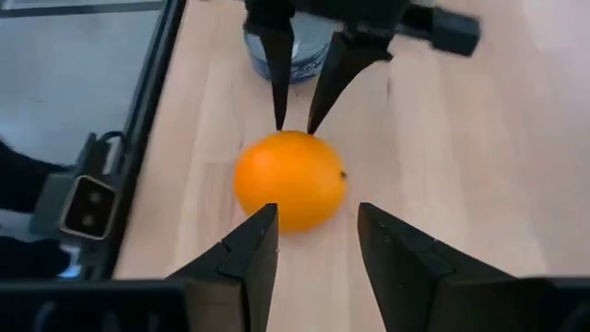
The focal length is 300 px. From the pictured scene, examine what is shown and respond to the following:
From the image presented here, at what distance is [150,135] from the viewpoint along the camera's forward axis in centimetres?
29.4

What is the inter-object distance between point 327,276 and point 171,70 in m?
0.265

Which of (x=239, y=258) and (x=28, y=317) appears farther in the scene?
(x=239, y=258)

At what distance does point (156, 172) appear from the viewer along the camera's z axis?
0.275 metres

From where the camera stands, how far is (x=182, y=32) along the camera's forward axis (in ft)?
1.142

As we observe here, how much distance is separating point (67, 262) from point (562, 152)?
0.421 m

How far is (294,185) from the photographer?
18.8cm

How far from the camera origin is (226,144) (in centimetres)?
28.0

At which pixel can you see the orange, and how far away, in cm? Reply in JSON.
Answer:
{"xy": [290, 180], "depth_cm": 18.8}

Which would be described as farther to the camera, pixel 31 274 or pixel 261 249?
pixel 31 274

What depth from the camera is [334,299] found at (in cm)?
21.9

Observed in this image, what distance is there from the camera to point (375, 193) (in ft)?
0.814

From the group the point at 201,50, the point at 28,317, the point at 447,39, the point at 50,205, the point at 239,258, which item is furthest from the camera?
the point at 201,50

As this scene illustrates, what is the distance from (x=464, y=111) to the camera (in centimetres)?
27.2

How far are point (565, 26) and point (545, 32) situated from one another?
0.021m

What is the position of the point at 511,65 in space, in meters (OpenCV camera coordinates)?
(0.211, -0.096, 0.288)

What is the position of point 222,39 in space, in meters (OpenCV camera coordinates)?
(-0.080, -0.141, 0.337)

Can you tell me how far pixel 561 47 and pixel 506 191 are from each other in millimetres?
172
